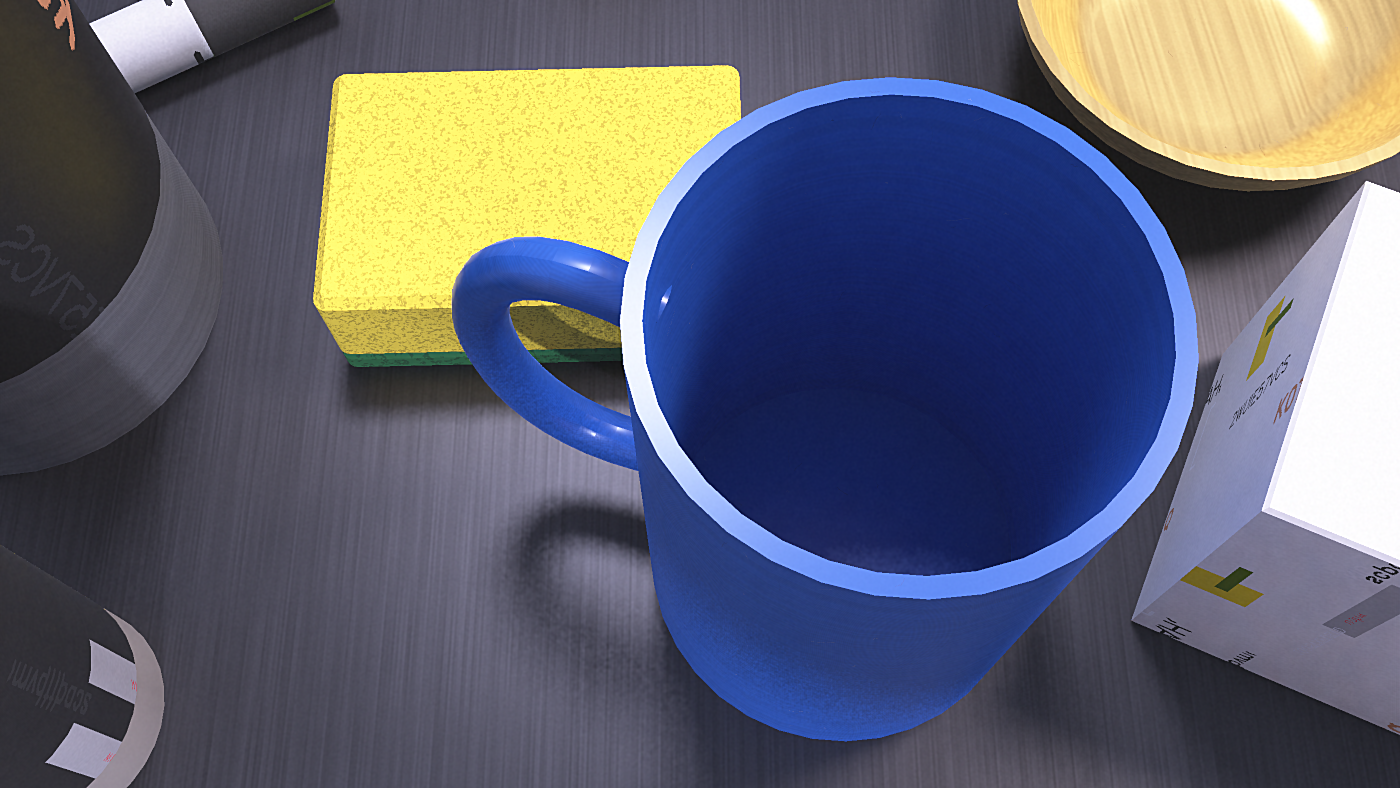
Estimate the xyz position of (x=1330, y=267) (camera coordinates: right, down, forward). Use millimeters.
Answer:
(110, -22, 242)

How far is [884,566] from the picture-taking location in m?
0.289

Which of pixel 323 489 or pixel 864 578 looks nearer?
pixel 864 578

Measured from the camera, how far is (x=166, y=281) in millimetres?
290

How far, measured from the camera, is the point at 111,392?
0.291m

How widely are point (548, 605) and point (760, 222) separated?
10.4 cm

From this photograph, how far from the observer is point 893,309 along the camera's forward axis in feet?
0.872

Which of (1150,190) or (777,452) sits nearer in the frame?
(777,452)

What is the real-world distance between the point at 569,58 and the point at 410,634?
146 mm

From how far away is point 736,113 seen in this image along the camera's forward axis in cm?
30.1

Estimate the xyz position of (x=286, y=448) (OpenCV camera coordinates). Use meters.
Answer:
(-0.090, 0.012, 0.304)

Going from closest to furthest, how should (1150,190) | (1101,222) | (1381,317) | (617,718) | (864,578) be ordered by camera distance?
1. (864,578)
2. (1101,222)
3. (1381,317)
4. (617,718)
5. (1150,190)

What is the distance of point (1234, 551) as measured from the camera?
0.237 metres

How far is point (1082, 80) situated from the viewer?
331 millimetres

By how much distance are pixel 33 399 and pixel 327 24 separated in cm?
12.4

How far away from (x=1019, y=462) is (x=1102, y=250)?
0.076 metres

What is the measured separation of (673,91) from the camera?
30.2cm
